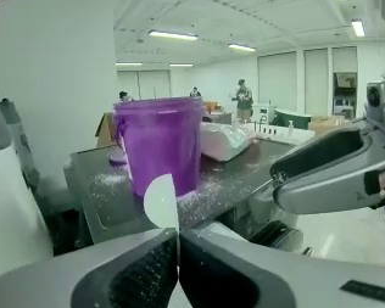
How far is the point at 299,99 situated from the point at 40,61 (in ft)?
19.005

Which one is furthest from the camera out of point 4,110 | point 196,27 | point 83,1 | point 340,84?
point 340,84

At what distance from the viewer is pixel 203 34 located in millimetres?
3978

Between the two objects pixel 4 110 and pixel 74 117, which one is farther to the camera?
pixel 74 117

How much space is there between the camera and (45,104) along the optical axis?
110.3 cm

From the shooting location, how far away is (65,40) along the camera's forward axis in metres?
1.064

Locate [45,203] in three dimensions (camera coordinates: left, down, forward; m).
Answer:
(1.178, 0.434, 1.222)

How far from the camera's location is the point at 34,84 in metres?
1.007

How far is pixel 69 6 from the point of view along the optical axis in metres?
0.985

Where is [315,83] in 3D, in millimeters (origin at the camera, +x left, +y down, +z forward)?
(-3543, -1921, 4548)

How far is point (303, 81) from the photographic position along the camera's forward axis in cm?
466.9

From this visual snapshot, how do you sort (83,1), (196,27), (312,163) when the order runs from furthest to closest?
1. (196,27)
2. (83,1)
3. (312,163)

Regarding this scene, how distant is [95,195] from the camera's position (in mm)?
319

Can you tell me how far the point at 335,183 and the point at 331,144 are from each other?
0.070 m

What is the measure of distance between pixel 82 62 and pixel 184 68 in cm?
431.6

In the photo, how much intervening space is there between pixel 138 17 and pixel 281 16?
2.785m

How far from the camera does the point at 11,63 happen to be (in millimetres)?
851

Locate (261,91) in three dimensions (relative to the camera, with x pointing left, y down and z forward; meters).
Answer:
(-2.201, -1.927, 5.500)

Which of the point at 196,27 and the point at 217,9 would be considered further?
the point at 196,27

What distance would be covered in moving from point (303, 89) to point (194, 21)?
3.610 meters

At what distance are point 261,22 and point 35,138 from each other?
4316 mm

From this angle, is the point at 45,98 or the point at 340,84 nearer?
the point at 45,98

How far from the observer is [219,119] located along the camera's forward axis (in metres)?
4.372
